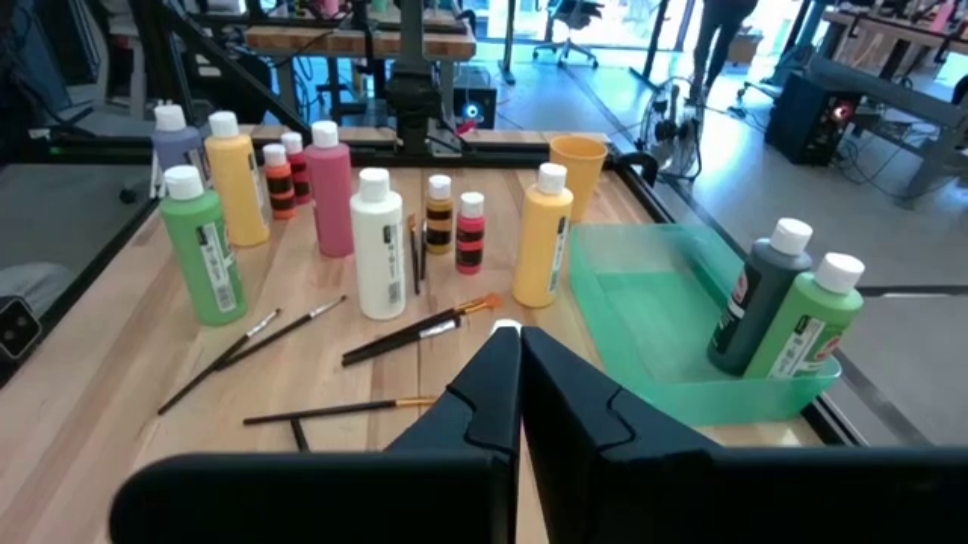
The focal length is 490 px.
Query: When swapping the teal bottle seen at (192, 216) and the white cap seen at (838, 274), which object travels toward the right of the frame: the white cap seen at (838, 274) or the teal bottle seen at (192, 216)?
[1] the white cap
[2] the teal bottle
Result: 2
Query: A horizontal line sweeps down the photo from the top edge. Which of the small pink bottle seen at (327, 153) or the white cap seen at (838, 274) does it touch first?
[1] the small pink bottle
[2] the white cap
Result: 1
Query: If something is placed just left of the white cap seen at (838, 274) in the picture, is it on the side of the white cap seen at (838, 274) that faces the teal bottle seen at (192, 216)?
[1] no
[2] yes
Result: 2
